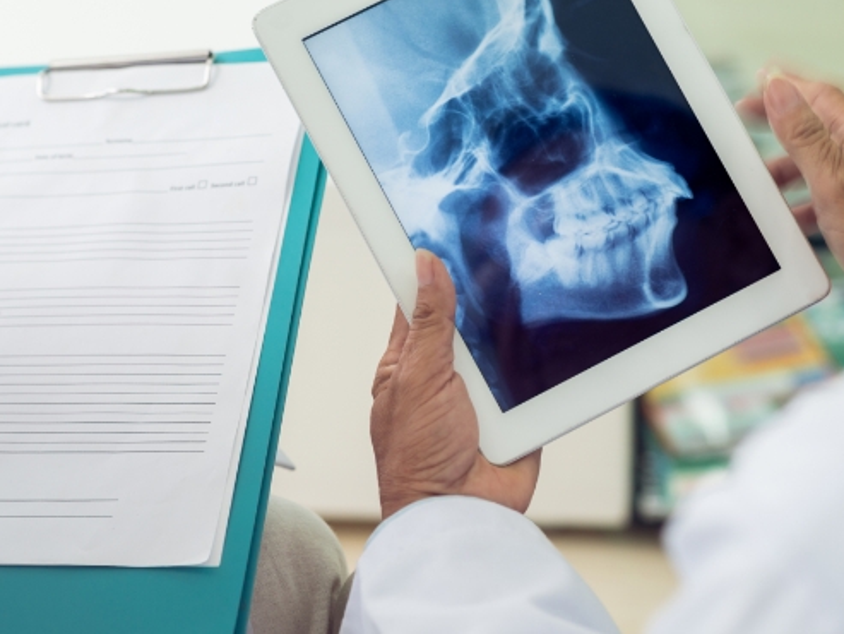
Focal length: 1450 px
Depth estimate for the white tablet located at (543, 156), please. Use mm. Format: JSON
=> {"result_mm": 727}
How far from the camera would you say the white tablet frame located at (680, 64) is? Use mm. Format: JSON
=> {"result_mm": 745}
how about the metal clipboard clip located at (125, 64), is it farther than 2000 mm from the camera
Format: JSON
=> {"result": false}
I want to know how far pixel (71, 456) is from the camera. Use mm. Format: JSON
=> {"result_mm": 701}
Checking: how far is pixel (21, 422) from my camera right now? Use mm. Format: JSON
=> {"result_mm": 711}
